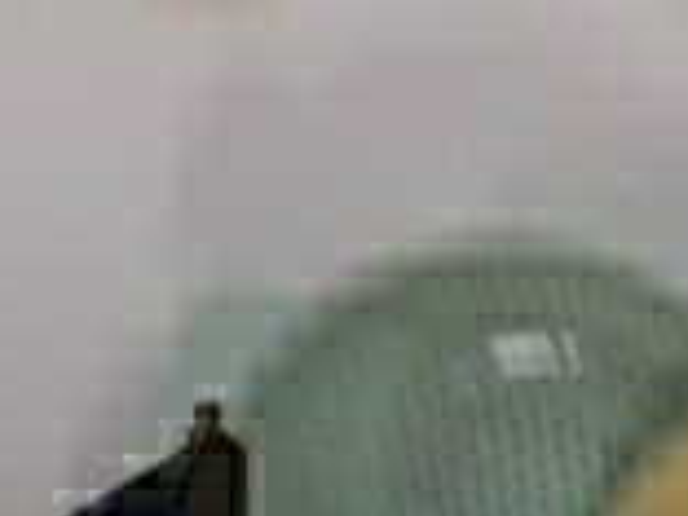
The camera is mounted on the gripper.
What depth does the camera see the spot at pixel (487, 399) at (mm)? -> 430 mm
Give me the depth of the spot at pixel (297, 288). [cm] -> 43 cm
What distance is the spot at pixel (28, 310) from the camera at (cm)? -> 42 cm
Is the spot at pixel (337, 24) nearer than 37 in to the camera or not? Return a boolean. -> true
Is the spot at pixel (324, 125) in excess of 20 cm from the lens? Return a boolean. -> true
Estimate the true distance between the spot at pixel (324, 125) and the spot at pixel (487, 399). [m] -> 0.10 m
